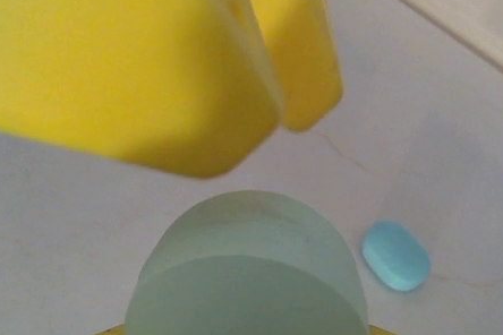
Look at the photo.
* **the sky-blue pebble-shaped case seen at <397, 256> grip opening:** 58 mm.
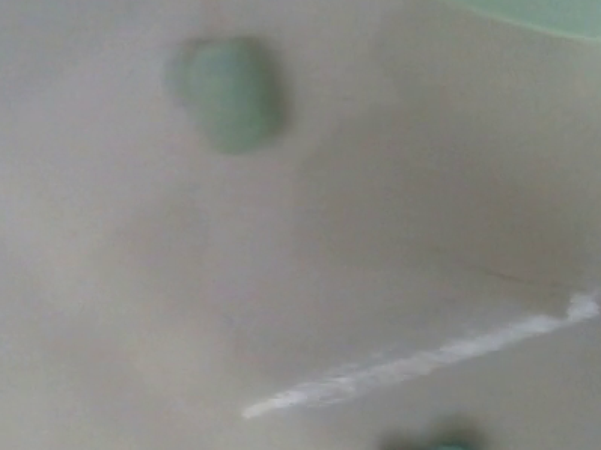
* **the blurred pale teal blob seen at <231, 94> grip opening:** 22 mm.
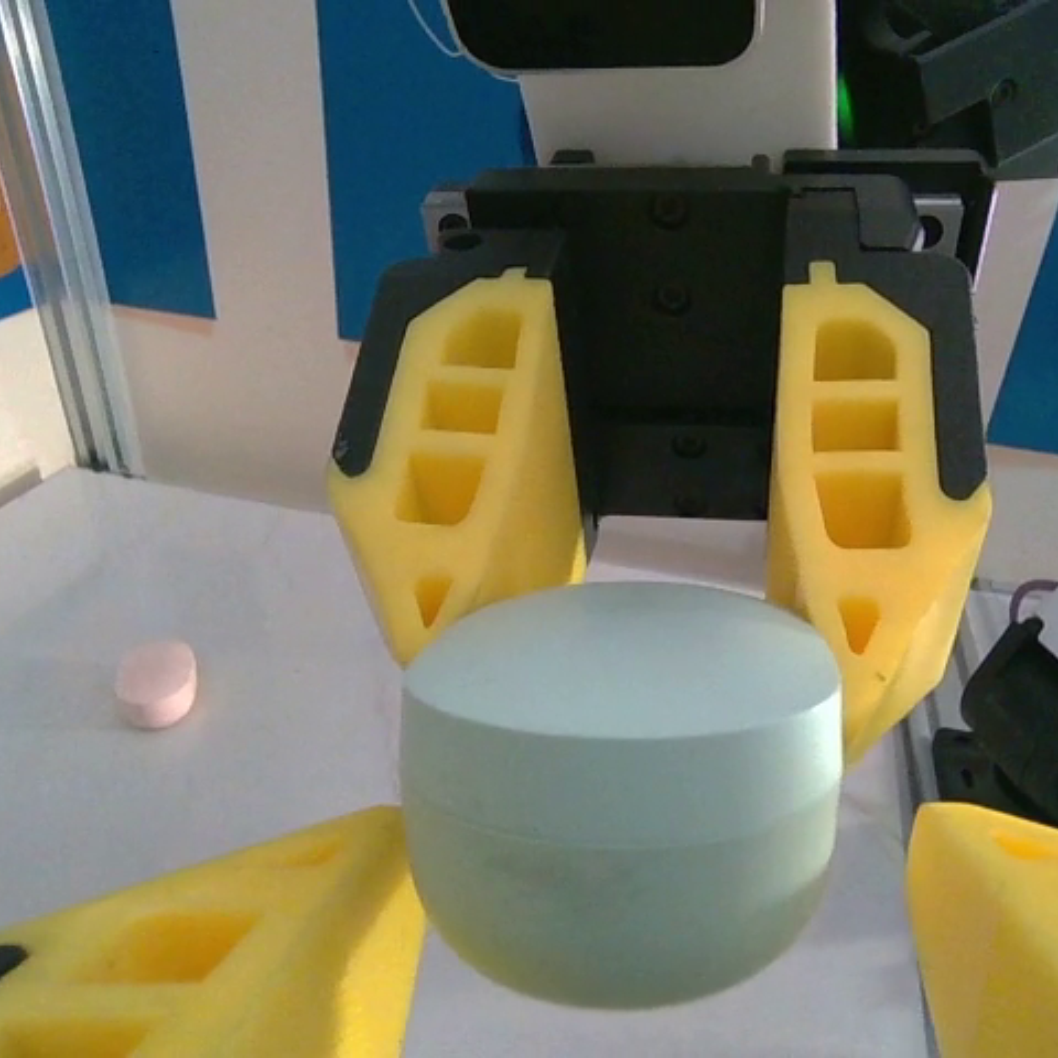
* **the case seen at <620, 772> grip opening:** 35 mm.
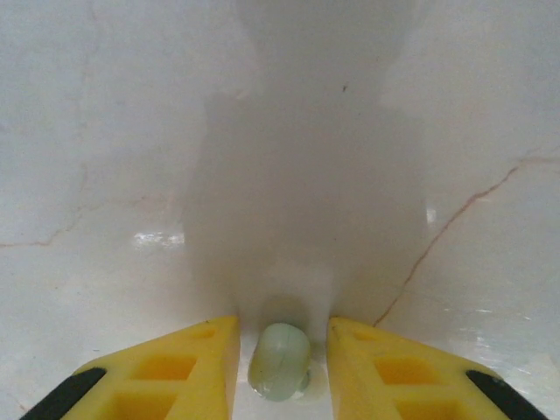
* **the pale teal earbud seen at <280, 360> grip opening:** 15 mm.
